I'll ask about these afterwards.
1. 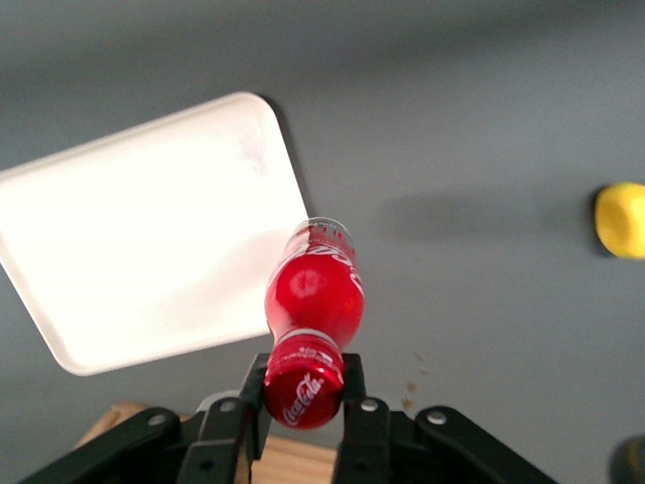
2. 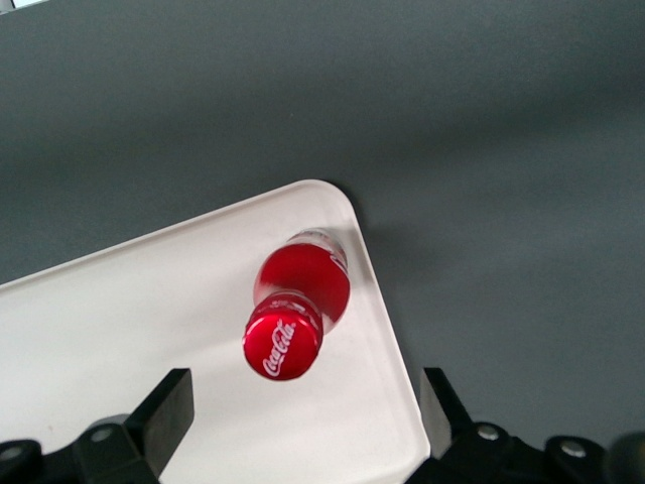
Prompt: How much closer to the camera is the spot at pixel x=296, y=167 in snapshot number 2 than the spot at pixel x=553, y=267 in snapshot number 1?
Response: 5.2 inches

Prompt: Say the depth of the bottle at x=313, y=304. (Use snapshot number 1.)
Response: 6.6 inches

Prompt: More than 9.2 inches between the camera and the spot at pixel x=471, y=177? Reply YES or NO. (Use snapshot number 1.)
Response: YES

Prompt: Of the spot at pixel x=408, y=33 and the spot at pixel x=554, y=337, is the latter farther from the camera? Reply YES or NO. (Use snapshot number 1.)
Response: YES

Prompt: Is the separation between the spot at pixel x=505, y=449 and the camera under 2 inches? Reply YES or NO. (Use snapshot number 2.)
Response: NO

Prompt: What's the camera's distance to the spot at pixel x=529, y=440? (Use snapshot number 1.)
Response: 20.2 inches

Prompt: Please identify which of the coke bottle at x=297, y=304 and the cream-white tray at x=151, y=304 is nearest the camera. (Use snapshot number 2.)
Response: the coke bottle

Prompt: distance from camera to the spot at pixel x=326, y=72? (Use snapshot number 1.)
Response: 15.3 inches

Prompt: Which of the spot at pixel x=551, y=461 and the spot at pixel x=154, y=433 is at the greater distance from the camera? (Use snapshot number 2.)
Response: the spot at pixel x=154, y=433

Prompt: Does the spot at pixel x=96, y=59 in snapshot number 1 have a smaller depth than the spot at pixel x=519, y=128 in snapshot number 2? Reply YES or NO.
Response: NO

